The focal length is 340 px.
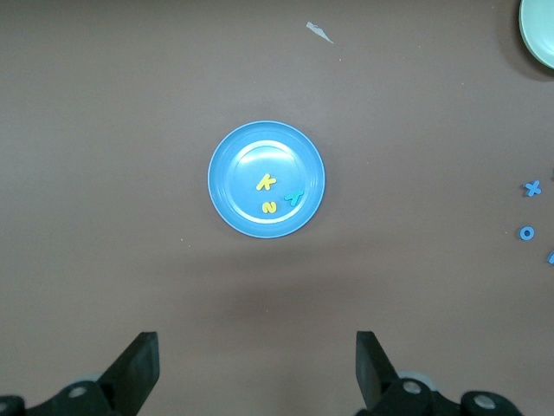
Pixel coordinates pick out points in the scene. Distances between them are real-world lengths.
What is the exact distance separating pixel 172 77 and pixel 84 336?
0.50 m

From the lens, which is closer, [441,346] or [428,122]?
[428,122]

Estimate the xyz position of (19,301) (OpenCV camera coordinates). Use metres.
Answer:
(-0.477, 0.164, 0.609)

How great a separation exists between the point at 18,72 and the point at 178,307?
0.49m

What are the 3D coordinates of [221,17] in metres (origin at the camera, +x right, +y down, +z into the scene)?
(-0.098, -0.326, 0.559)

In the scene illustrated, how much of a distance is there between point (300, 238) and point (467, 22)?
1.522ft

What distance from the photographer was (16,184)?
587 mm

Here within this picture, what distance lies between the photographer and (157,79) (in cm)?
56.9

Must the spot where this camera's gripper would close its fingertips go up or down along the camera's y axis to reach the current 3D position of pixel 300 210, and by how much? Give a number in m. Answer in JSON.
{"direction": "up", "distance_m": 0.065}

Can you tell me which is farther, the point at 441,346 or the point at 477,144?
the point at 441,346

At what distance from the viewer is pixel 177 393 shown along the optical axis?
0.63m

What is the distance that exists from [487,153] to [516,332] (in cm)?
33.7

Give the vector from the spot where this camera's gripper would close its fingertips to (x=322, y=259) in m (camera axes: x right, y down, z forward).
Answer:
(0.087, 0.023, 0.440)

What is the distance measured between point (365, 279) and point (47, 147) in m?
0.61

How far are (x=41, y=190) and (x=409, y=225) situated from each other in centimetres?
65.8

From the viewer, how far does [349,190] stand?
0.59 meters

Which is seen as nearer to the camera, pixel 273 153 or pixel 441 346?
pixel 273 153

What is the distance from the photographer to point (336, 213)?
1.954 feet

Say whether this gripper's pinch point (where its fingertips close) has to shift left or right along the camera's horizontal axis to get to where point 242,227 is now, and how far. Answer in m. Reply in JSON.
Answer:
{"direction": "left", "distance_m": 0.053}

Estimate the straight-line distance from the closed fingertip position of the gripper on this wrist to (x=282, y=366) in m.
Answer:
0.51

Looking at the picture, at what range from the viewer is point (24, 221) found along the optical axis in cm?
59.4

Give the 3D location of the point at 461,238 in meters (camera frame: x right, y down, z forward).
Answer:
(0.329, 0.049, 0.601)

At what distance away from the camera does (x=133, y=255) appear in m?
0.60

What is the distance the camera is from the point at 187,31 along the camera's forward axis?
0.56 m

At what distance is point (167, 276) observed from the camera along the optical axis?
0.61 m
